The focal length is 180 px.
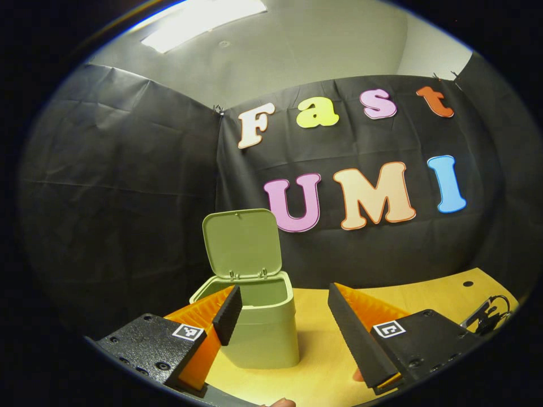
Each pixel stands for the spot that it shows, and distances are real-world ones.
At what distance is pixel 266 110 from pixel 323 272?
106.4 cm

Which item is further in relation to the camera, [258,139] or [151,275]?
[258,139]

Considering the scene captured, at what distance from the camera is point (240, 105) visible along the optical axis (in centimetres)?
105.6

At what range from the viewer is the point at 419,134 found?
544mm

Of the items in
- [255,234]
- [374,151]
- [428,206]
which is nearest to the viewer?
[255,234]

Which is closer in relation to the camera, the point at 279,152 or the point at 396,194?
the point at 396,194

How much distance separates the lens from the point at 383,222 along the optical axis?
0.630 m

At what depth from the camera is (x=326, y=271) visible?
29.65 inches

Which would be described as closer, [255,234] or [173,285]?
[255,234]

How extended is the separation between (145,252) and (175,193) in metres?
0.335

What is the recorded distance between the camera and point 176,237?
2.356 feet

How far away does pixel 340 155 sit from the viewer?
73.6 cm

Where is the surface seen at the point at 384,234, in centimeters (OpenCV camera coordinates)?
(46.6, 14.6, 62.6)

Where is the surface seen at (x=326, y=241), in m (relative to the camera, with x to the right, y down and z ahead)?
(0.241, 0.194, 0.752)

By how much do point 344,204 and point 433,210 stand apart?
410mm

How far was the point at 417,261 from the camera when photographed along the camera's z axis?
1.804 feet

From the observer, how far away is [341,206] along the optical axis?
28.37 inches

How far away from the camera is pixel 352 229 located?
69.6 cm

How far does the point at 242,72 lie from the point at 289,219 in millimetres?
1757

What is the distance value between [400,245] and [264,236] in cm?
59.1

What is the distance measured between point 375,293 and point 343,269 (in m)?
0.203

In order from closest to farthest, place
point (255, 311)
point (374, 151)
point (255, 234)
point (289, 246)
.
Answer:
1. point (255, 311)
2. point (255, 234)
3. point (374, 151)
4. point (289, 246)

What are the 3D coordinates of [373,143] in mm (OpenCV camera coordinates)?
(447, -306, 664)
